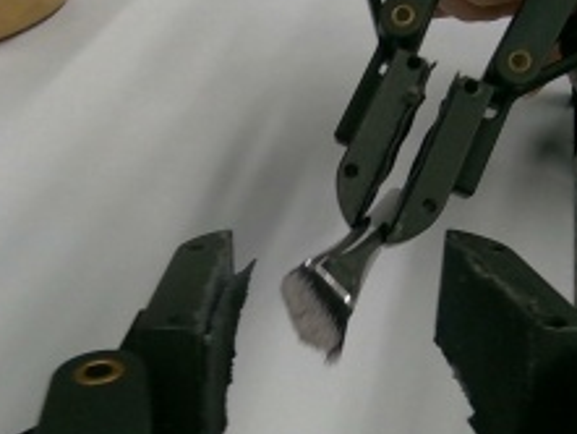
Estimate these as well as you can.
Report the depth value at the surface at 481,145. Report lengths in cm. 14 cm
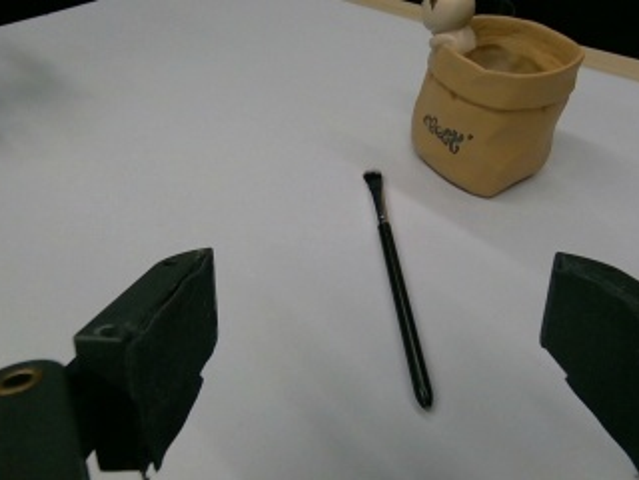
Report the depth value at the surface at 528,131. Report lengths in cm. 22 cm
